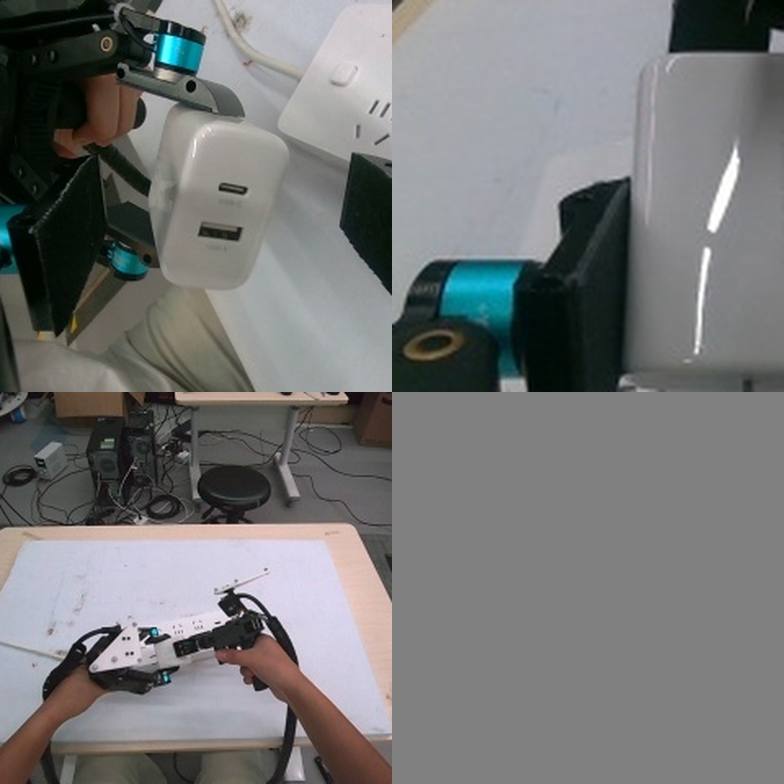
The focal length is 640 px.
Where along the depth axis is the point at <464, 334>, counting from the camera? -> I'd estimate 7.5 cm.
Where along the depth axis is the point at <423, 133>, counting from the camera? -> I'd estimate 42.8 cm.
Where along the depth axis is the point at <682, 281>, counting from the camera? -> I'd estimate 8.1 cm.
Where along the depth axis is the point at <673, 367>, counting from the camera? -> I'd estimate 8.0 cm.
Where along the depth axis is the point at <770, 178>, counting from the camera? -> I'd estimate 8.3 cm.
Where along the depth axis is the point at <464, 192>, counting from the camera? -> I'd estimate 36.4 cm.
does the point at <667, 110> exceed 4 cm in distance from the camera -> yep
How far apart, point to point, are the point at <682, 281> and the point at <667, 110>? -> Around 2.6 cm, point to point.
